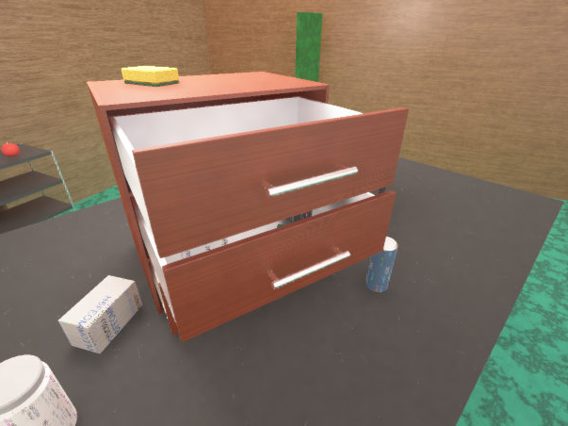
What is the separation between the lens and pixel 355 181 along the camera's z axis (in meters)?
0.500

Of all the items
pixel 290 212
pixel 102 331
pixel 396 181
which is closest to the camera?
pixel 290 212

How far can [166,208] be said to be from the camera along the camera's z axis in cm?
34.4

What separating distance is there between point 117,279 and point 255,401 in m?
0.389

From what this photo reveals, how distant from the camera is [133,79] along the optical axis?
62.6cm

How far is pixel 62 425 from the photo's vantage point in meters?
0.445

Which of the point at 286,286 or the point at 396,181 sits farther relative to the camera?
the point at 396,181

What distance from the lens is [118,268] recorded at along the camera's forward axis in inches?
31.56

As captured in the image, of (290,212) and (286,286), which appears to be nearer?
(290,212)

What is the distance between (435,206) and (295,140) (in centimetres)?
89.3

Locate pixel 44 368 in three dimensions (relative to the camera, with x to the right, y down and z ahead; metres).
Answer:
(-0.339, 0.220, 0.426)

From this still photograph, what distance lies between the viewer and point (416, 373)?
0.561 m

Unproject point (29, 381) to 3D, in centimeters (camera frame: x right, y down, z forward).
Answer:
(-33.7, 22.3, 39.8)

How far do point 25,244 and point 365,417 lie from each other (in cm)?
100.5

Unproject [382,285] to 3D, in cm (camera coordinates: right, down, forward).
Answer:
(23.4, 17.0, 72.0)

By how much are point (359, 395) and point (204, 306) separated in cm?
31.9

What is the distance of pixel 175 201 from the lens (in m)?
0.346

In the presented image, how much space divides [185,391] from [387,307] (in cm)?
45.3

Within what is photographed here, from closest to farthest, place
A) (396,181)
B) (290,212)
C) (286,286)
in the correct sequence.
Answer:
1. (290,212)
2. (286,286)
3. (396,181)

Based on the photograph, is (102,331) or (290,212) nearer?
(290,212)

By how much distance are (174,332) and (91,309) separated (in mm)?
163

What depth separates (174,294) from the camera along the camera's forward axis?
39.0 centimetres

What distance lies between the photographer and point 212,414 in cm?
49.5
